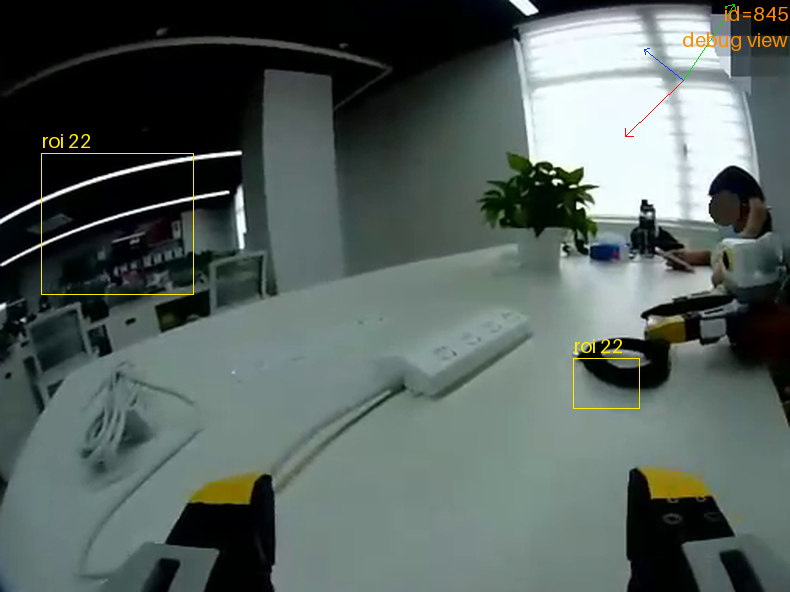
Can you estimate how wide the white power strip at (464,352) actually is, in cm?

5.2 cm

